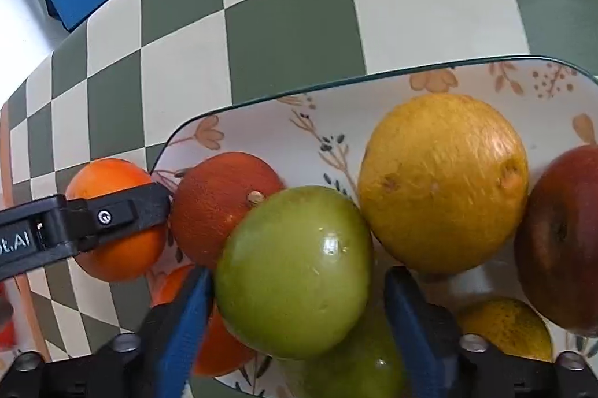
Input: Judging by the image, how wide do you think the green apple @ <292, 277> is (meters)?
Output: About 0.048 m.
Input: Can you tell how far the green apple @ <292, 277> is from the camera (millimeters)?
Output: About 98 mm.
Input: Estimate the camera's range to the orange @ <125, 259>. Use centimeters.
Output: About 14.7 cm.
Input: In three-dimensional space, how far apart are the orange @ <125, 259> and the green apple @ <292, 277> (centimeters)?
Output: About 9.2 cm.
